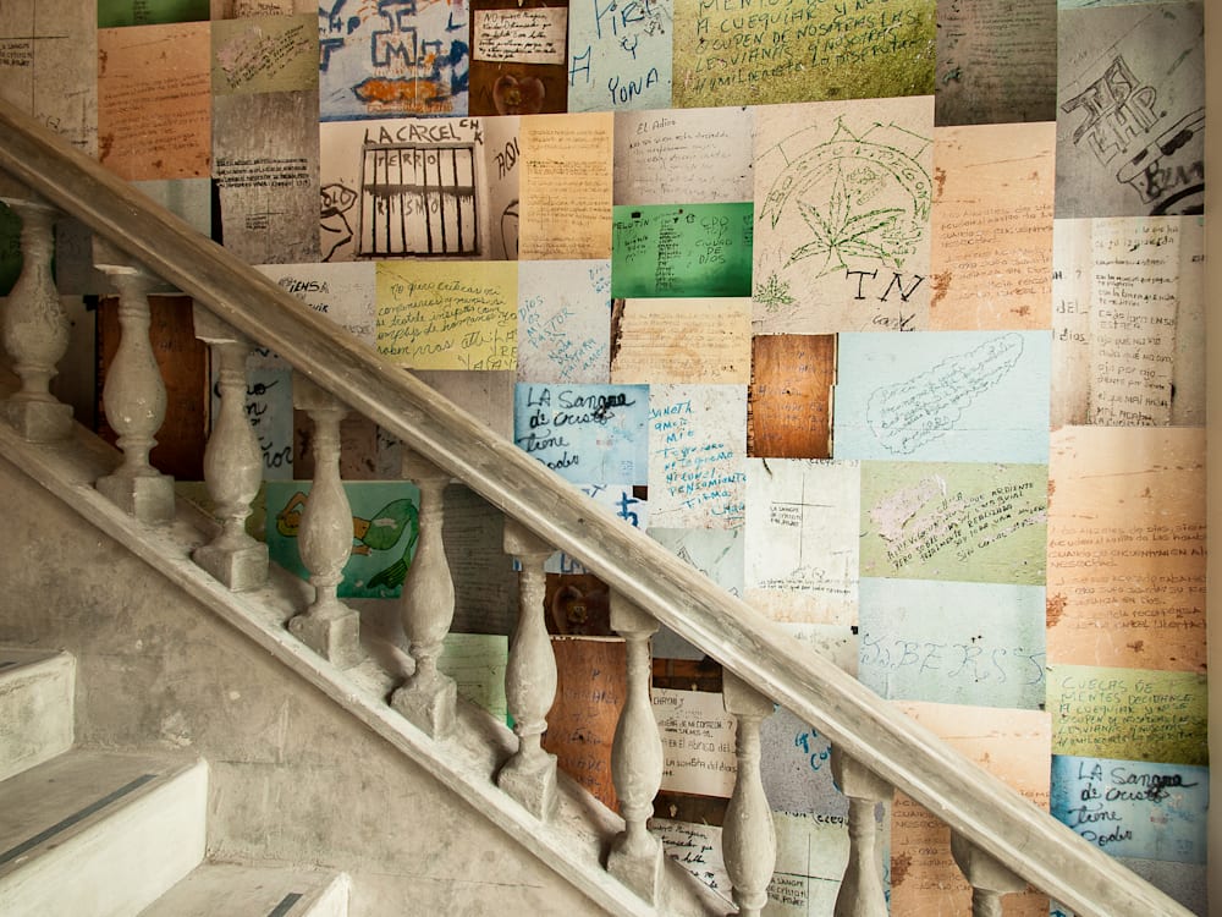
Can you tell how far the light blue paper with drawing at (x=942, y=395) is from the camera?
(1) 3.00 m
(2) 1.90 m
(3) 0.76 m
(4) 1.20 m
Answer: 2
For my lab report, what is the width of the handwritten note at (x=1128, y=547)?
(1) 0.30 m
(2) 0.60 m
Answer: 1
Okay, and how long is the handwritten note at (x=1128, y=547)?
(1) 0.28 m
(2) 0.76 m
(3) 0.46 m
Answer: 3
